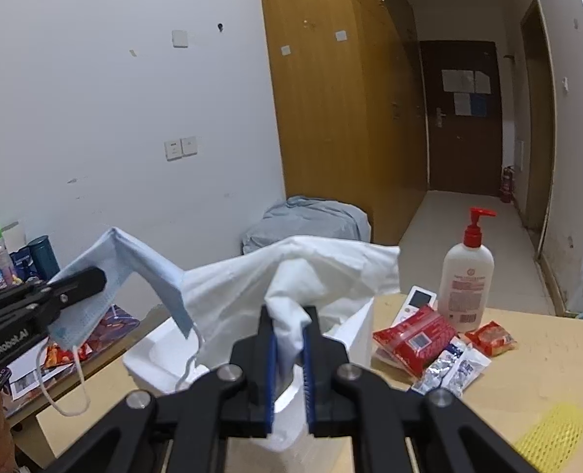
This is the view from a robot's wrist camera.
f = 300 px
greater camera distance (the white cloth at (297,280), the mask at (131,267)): mask
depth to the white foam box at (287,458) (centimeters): 14.7
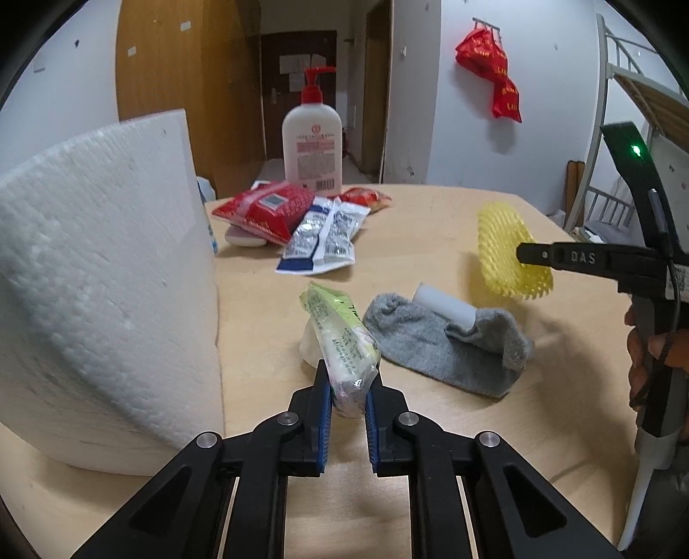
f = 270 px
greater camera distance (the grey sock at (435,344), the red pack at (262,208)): red pack
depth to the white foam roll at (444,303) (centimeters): 19.6
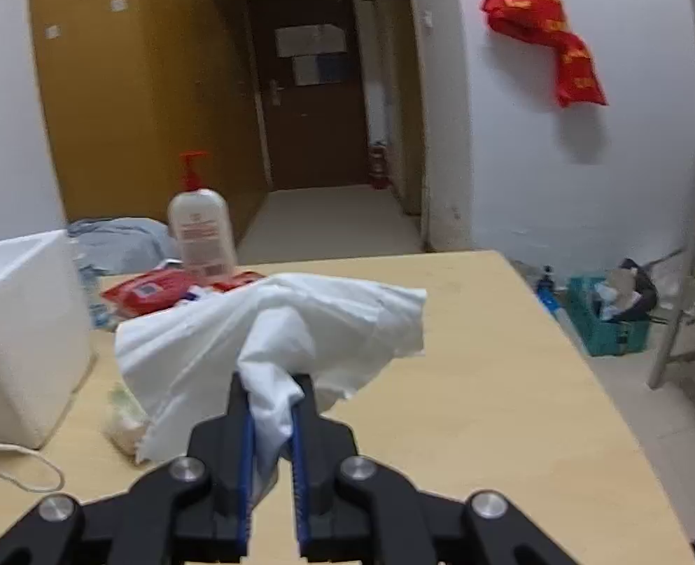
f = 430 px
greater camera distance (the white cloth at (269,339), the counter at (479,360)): counter
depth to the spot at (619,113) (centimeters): 149.7
